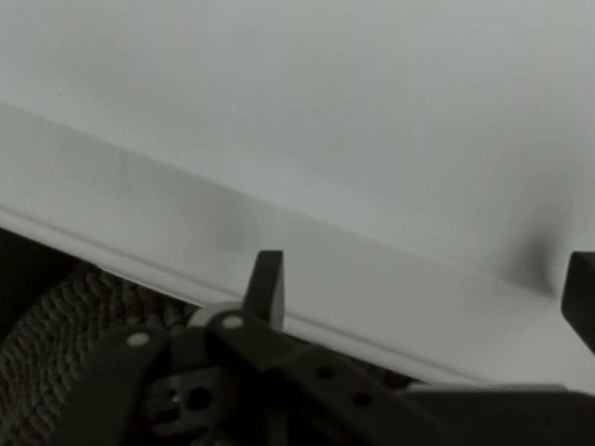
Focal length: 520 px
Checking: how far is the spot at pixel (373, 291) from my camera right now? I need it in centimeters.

18.2 centimeters or so.

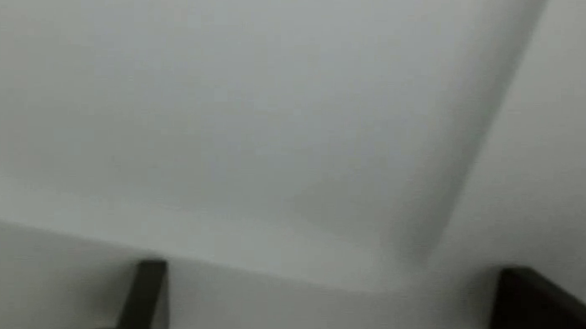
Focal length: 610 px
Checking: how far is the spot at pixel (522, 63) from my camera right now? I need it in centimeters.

14.9 centimeters or so.

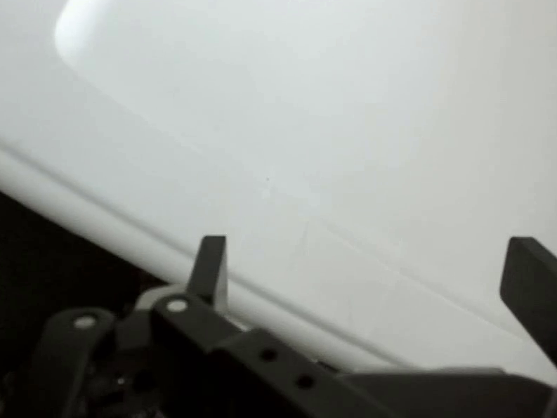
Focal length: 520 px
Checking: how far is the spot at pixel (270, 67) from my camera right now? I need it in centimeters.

23.7 centimeters or so.

